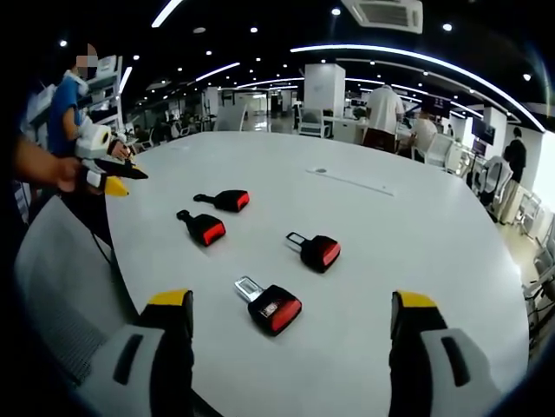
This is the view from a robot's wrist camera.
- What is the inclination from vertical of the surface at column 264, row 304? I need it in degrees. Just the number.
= 77
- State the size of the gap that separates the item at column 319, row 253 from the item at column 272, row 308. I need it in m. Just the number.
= 0.07
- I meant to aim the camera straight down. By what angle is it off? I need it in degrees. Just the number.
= 58
